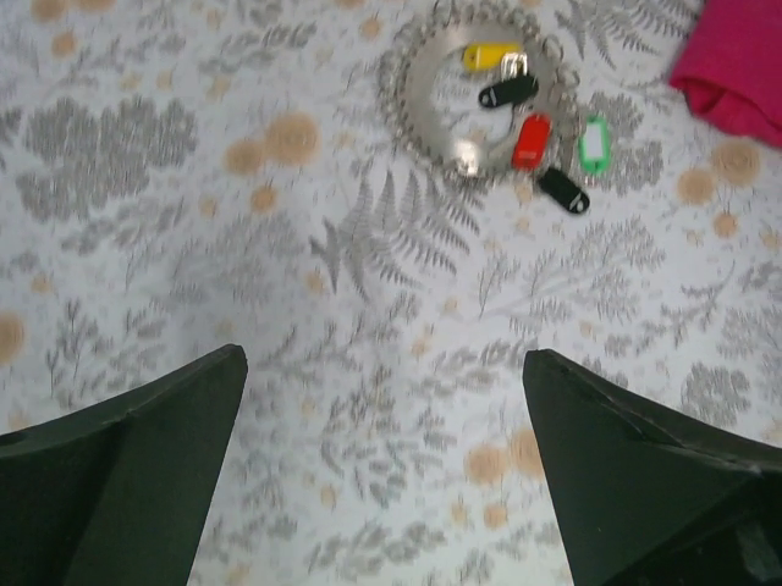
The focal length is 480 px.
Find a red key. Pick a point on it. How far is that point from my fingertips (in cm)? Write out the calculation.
Where the fingertips would meet: at (382, 359), depth: about 14.9 cm
Red key: at (535, 128), depth: about 37.3 cm
Forward = object depth - fingertip depth = 37.3 - 14.9 = 22.4 cm
Right of the fingertips: about 11.5 cm
Down from the fingertips: about -15.3 cm
Straight-line distance = sqrt(forward^2 + right^2 + down^2) = sqrt(22.4^2 + 11.5^2 + (-15.3)^2) = 29.5 cm
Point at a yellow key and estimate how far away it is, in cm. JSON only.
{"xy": [482, 55], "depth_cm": 39.1}
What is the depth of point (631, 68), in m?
0.397
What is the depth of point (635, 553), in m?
0.082
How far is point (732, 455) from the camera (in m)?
0.069
